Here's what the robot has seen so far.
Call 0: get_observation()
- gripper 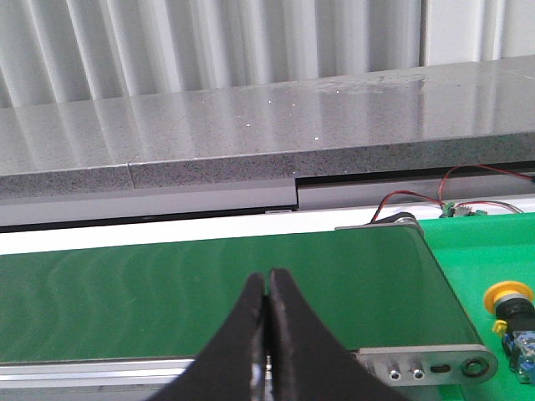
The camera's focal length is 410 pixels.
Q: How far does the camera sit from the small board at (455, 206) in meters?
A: approx. 0.547 m
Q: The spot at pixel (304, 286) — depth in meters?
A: approx. 0.324 m
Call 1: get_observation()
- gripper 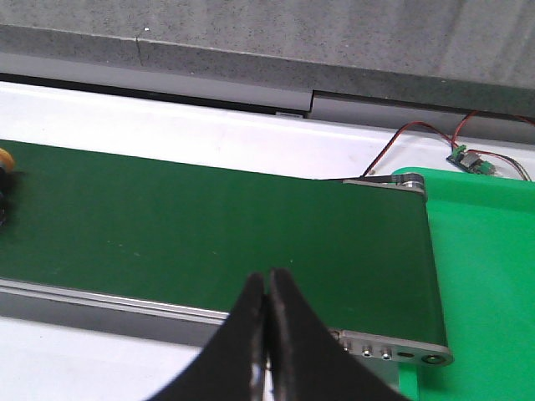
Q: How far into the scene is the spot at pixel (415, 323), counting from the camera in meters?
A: approx. 0.304 m
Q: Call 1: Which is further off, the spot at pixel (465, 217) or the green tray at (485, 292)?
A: the spot at pixel (465, 217)
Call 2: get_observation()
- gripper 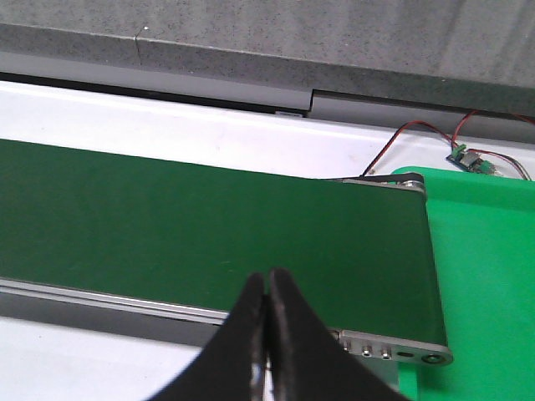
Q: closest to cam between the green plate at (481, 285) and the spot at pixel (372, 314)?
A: the spot at pixel (372, 314)
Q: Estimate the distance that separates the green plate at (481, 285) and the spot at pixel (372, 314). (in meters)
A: approx. 0.163 m
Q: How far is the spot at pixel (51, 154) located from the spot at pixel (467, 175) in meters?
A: approx. 0.443 m
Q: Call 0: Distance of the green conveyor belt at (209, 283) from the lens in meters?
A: approx. 0.340 m
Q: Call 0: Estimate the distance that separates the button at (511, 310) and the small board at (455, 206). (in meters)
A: approx. 0.231 m
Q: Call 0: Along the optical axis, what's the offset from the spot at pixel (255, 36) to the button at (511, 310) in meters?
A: approx. -0.621 m
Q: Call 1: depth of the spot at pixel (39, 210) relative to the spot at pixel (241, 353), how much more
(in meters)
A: approx. 0.284 m
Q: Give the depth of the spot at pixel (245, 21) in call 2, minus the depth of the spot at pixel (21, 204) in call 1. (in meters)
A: 0.201 m
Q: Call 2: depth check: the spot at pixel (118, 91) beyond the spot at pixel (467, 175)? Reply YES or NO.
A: YES
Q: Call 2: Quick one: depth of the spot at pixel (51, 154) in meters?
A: approx. 0.403 m
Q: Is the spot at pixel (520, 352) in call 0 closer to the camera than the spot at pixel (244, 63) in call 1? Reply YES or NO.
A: YES
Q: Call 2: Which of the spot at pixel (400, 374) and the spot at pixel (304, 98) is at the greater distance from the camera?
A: the spot at pixel (304, 98)
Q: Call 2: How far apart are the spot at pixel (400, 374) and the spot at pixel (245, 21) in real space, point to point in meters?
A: approx. 0.462 m
